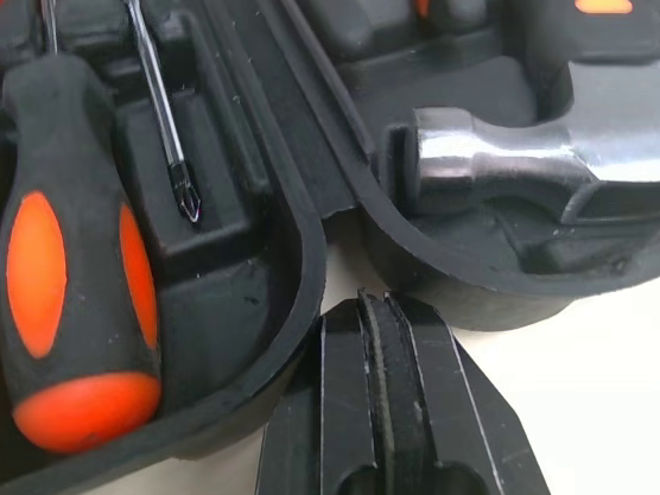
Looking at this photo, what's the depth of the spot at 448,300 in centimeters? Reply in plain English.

In camera coordinates, the spot at 448,300 has a depth of 9.4 cm.

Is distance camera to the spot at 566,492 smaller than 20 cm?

yes

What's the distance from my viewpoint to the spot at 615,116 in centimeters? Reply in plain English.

The range from the camera to the spot at 615,116 is 9.6 cm.

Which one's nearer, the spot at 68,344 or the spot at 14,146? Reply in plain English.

Of the spot at 68,344 and the spot at 14,146, the camera is closer to the spot at 68,344.

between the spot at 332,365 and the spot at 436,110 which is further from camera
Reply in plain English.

Of the spot at 332,365 and the spot at 436,110, the one sitting further away is the spot at 436,110.

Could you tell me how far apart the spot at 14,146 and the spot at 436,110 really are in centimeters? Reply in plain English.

The spot at 436,110 lies at a distance from the spot at 14,146 of about 10.3 cm.

